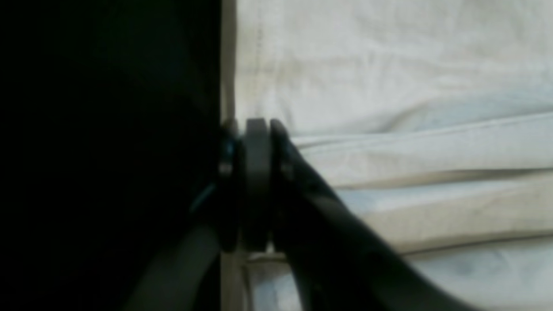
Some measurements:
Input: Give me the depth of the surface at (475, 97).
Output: 163 mm
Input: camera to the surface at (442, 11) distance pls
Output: 151 mm
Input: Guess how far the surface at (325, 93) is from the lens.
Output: 140 mm
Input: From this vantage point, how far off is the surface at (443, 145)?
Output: 148 mm
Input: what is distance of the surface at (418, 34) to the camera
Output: 153 mm
